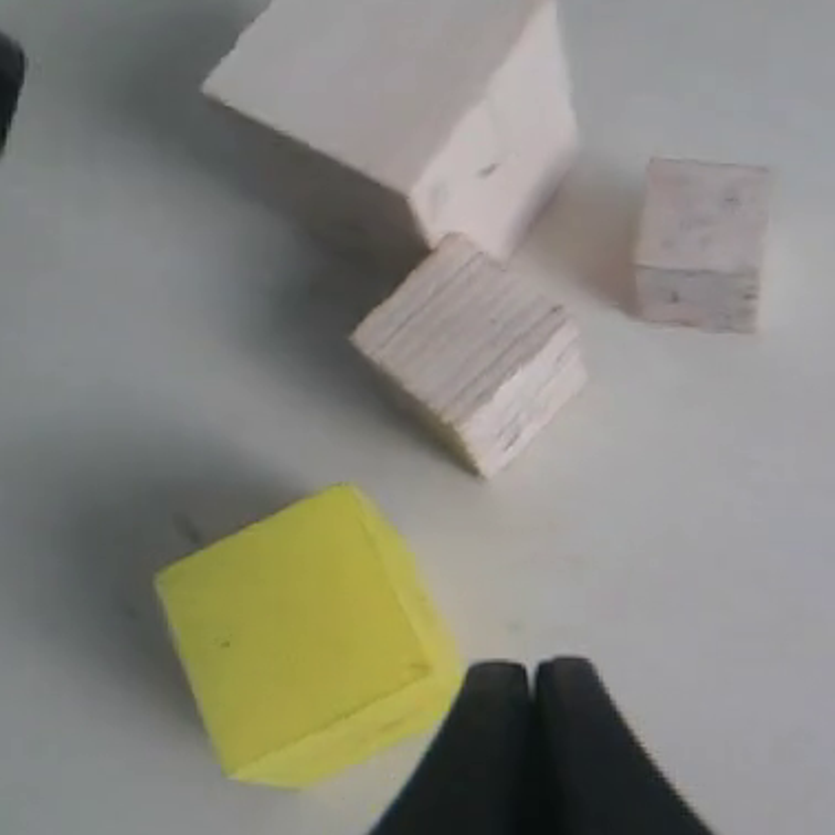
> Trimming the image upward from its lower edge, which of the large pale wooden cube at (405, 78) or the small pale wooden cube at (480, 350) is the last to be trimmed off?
the large pale wooden cube
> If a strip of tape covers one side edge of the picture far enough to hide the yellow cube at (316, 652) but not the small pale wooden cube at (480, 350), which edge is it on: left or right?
left
